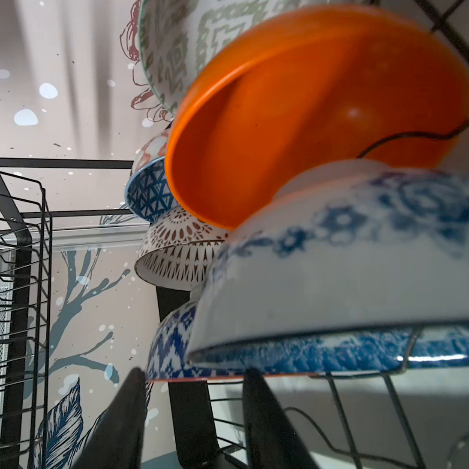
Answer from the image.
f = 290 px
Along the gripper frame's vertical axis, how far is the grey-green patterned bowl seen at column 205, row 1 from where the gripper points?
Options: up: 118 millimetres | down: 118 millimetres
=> up: 118 millimetres
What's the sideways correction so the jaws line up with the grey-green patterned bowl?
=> right: 5 millimetres
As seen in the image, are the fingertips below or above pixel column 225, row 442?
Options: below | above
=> above
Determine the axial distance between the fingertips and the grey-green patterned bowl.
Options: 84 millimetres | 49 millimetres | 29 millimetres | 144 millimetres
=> 144 millimetres
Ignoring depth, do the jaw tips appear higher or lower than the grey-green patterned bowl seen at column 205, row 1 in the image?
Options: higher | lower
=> lower
